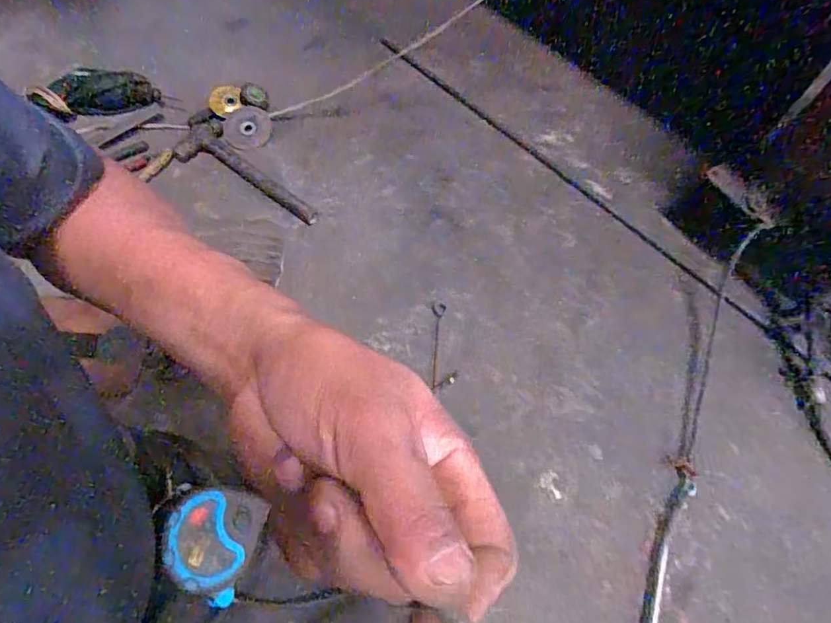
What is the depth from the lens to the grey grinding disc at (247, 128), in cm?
100.1
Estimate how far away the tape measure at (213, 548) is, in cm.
40.9
